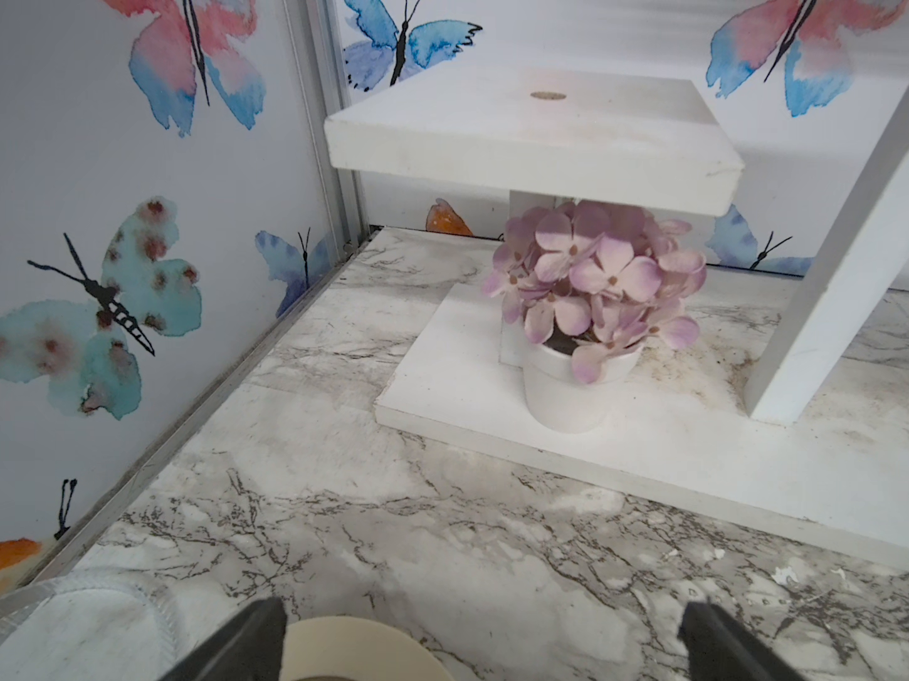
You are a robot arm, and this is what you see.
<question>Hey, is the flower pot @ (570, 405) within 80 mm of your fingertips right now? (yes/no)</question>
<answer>no</answer>
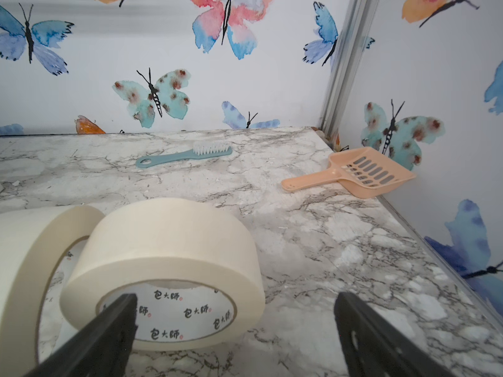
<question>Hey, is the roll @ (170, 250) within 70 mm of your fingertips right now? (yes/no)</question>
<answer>yes</answer>
